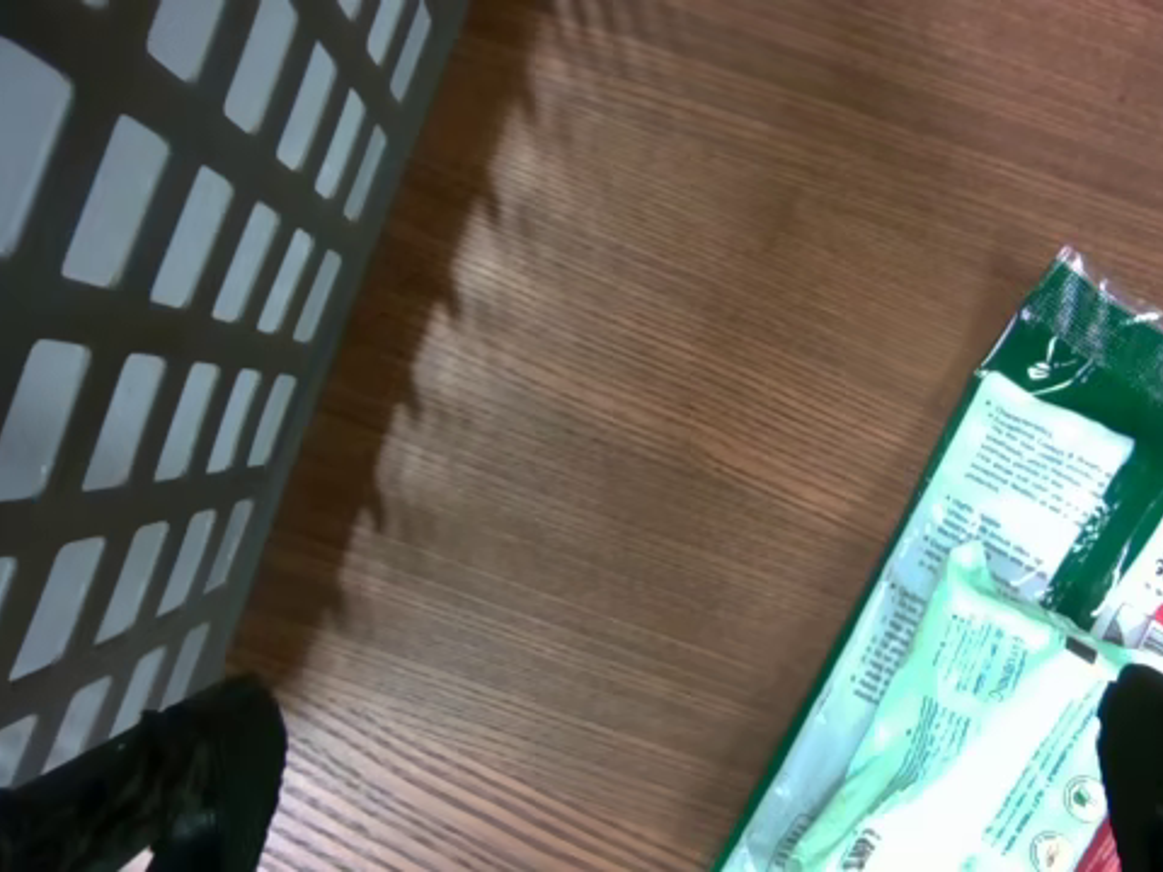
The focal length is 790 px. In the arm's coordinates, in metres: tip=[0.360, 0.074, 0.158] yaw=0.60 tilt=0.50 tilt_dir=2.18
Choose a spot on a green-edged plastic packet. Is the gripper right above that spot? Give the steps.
Green-edged plastic packet: at (1161, 488)
Where the gripper would land: (691, 559)
Error right in the picture ~ 0.153 m
Error up in the picture ~ 0.025 m
Picture right, in the arm's axes = (cos(yaw), sin(yaw)) = (cos(0.60), sin(0.60)) = (0.825, 0.565)
Picture up, in the arm's axes = (-sin(yaw), cos(yaw)) = (-0.565, 0.825)
Move = error right * picture right + error up * picture up = 0.153 * (0.825, 0.565) + 0.025 * (-0.565, 0.825) = (0.112, 0.107) m
Goal = tip + move = (0.360, 0.074) + (0.112, 0.107) = (0.472, 0.181) m
Length of the move = sqrt(0.112**2 + 0.107**2) = 0.155 m
Lined up (within 0.02 m)? 0.155 >= 0.02, so no
